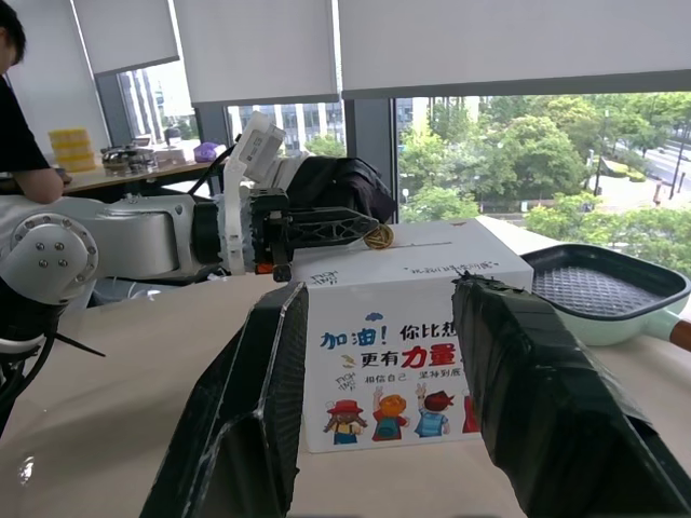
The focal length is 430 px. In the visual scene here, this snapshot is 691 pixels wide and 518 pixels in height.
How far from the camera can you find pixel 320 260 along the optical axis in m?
0.318

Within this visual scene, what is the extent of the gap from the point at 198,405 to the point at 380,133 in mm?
1009

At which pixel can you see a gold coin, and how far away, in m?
(377, 236), 0.333 m

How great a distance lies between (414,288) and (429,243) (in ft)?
0.200

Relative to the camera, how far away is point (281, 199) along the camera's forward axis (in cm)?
31.3

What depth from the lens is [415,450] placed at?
1.119 feet

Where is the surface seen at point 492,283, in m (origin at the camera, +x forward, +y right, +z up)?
(0.091, 0.034, -0.004)

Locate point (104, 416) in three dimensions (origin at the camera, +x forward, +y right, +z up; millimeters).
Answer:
(383, -204, -137)

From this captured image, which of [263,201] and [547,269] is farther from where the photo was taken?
[547,269]

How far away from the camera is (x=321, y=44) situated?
3.381 feet

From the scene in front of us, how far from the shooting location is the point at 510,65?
70.5 centimetres

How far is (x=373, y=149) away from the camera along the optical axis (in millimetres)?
1024

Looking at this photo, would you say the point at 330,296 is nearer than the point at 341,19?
Yes

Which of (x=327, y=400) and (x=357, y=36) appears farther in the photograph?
(x=357, y=36)

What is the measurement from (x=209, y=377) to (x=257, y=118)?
0.278 meters

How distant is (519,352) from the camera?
0.068 metres

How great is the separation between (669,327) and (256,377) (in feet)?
1.673

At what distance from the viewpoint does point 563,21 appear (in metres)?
0.621
